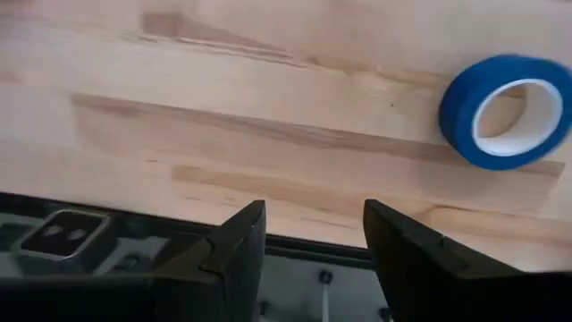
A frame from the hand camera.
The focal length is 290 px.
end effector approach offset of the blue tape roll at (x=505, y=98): 83 mm
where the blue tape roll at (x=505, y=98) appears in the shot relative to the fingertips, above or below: Above
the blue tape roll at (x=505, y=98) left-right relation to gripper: Right
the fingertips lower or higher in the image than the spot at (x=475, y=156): Lower
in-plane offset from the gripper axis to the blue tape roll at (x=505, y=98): 122 mm right / 29 mm up
